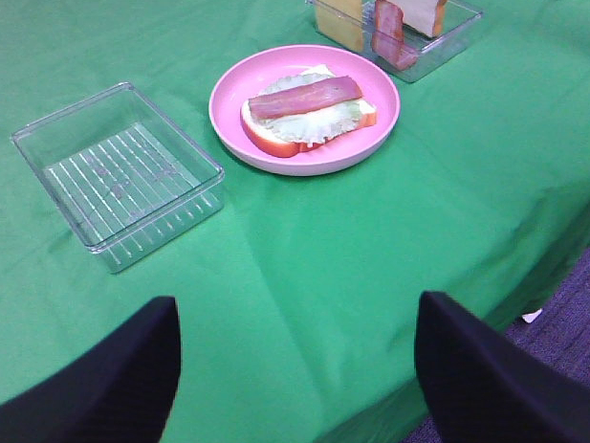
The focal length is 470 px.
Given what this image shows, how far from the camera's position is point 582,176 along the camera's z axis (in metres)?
0.481

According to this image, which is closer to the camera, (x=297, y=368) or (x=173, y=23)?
(x=297, y=368)

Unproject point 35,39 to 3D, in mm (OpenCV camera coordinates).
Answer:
(-368, -258, 667)

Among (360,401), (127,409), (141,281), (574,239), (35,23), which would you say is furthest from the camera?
(35,23)

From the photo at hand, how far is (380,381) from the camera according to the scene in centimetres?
36.4

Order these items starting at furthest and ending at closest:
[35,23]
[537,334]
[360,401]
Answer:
[537,334]
[35,23]
[360,401]

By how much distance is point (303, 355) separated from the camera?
37.2cm

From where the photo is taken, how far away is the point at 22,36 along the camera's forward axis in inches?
26.53

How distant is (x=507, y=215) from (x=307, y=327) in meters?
0.224

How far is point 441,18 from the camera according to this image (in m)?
0.621

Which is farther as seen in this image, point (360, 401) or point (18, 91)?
point (18, 91)

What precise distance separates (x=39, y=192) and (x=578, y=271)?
1221 mm

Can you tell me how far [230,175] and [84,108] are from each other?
17.4 centimetres

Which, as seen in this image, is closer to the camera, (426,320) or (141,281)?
(426,320)

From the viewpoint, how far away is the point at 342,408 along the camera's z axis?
0.352 metres

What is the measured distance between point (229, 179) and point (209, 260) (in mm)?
100

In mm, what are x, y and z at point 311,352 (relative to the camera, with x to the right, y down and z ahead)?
(13, 102, 373)

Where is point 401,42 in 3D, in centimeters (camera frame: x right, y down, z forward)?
(12.6, -21.2, 55.3)

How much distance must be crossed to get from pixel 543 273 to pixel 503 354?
19.83 inches

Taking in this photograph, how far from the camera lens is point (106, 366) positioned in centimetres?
8.5

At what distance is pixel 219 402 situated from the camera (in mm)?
352

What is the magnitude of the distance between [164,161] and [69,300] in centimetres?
17.3

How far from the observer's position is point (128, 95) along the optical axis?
518mm
